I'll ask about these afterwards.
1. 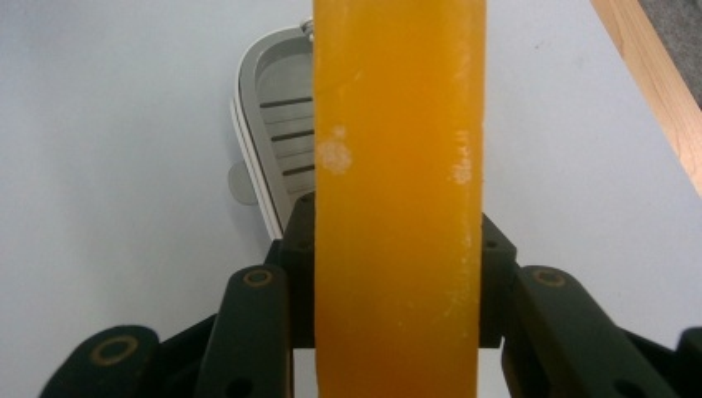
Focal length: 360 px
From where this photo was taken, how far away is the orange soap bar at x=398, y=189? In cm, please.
6.8
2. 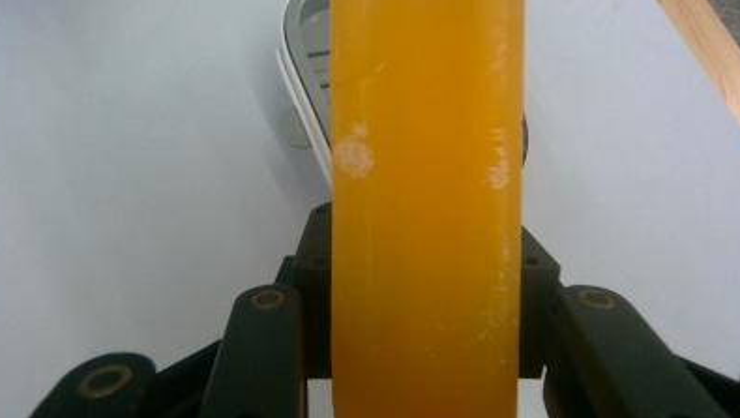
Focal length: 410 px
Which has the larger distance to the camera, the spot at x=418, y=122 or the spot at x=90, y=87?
spot at x=90, y=87
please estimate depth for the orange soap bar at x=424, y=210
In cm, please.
6.8
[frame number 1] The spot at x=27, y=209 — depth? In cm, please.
17.9
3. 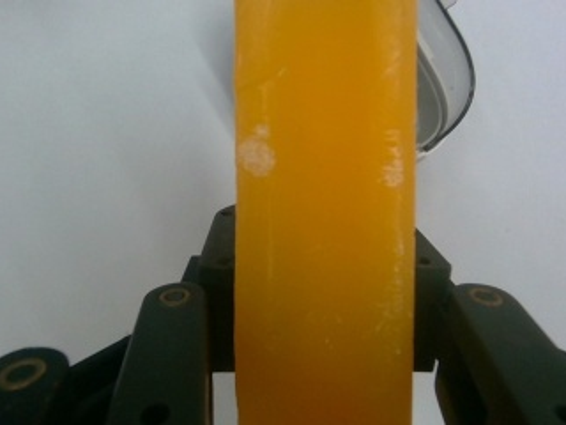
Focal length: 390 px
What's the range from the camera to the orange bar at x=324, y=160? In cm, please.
6.8
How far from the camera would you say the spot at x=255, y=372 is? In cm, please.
7.1
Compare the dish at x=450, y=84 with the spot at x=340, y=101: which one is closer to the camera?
spot at x=340, y=101
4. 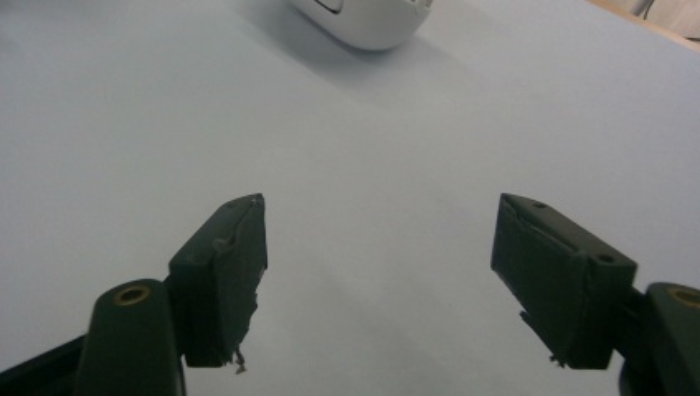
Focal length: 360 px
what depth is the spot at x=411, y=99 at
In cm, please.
23.9
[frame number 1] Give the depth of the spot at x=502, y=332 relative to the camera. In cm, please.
8.0
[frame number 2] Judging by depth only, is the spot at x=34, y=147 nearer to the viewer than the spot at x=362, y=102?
Nope.
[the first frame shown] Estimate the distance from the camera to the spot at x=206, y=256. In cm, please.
18.5
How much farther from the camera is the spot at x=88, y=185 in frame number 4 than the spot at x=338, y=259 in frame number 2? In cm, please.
11.8
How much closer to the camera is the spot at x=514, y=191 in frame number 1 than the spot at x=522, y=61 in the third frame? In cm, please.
3.9
